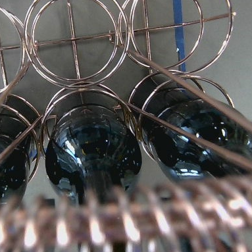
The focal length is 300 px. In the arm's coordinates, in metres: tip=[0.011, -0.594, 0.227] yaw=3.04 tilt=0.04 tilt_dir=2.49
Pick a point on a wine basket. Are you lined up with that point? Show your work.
Wine basket: at (71, 35)
Going straight down, the gripper lands at: (88, 129)
Gap right in the picture ≈ -0.018 m
Gap up in the picture ≈ 0.116 m
Picture right, in the arm's axes = (cos(yaw), sin(yaw)) = (cos(3.04), sin(3.04)) = (-0.995, 0.101)
Picture up, in the arm's axes = (-sin(yaw), cos(yaw)) = (-0.101, -0.995)
Move = gap right * picture right + gap up * picture up = -0.018 * (-0.995, 0.101) + 0.116 * (-0.101, -0.995) = (0.006, -0.117) m
Target = tip + move = (0.011, -0.594) + (0.006, -0.117) = (0.017, -0.711) m
Length of the move = sqrt(0.006^2 + (-0.117)^2) = 0.117 m
Lined up (within 0.02 m)? 0.117 >= 0.02, so no
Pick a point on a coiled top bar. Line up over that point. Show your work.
Coiled top bar: at (89, 224)
Going straight down, the gripper lands at: (88, 129)
Gap right in the picture ≈ -0.011 m
Gap up in the picture ≈ 0.015 m, after correcting for the viewing angle (in raw pixels, the point is below the landing spot)
Picture right, in the arm's axes = (cos(yaw), sin(yaw)) = (cos(3.04), sin(3.04)) = (-0.995, 0.101)
Picture up, in the arm's axes = (-sin(yaw), cos(yaw)) = (-0.101, -0.995)
Move = gap right * picture right + gap up * picture up = -0.011 * (-0.995, 0.101) + 0.015 * (-0.101, -0.995) = (0.009, -0.016) m
Target = tip + move = (0.011, -0.594) + (0.009, -0.016) = (0.020, -0.610) m
Length of the move = sqrt(0.009^2 + (-0.016)^2) = 0.018 m
Already lined up (within 0.02 m)? 0.018 < 0.02, so yes
